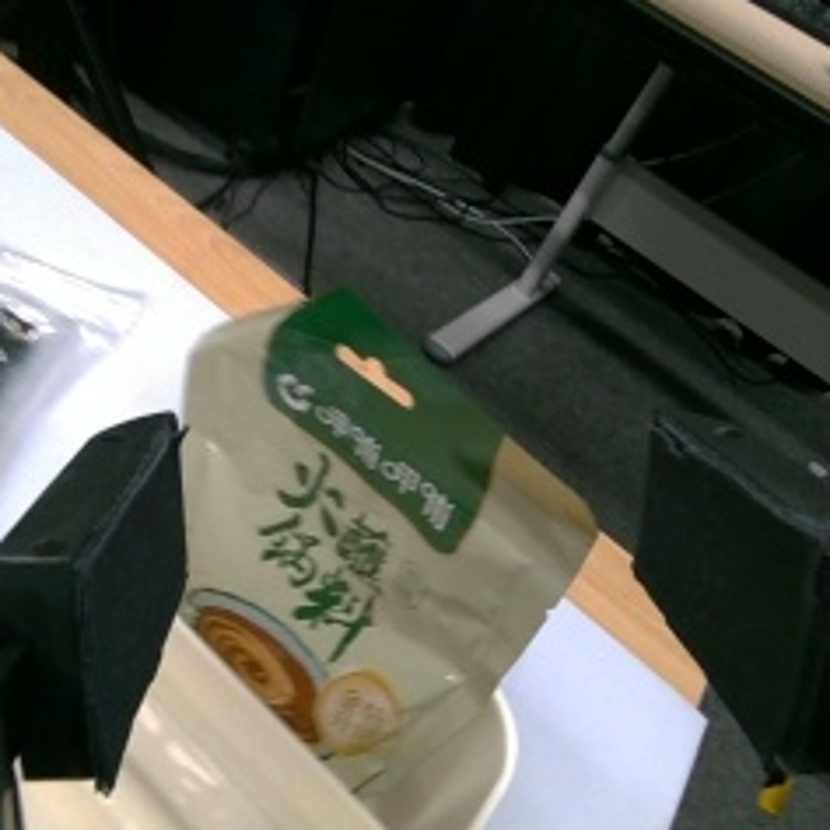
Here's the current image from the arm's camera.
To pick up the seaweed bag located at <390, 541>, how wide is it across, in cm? About 12.5 centimeters
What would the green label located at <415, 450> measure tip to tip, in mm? About 69 millimeters
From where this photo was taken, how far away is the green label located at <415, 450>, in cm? About 18.9 centimeters
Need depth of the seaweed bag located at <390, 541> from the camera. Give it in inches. About 8.1 inches
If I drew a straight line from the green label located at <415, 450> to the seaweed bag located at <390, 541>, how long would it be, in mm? About 32 millimeters
